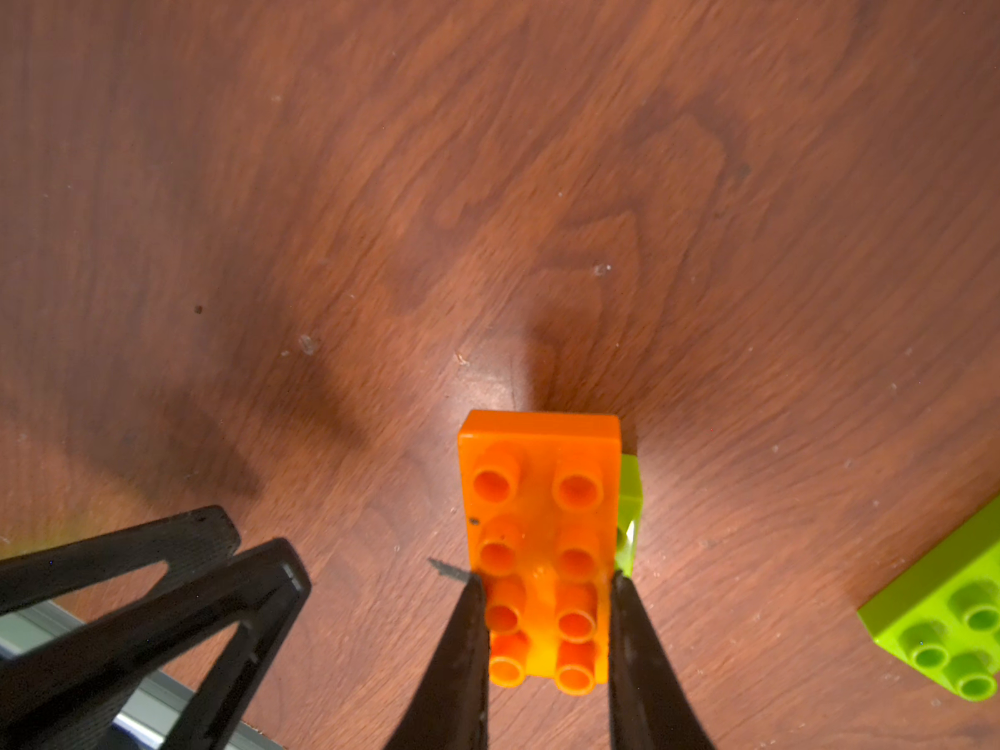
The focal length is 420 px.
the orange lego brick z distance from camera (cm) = 8
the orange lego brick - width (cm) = 3
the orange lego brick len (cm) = 6
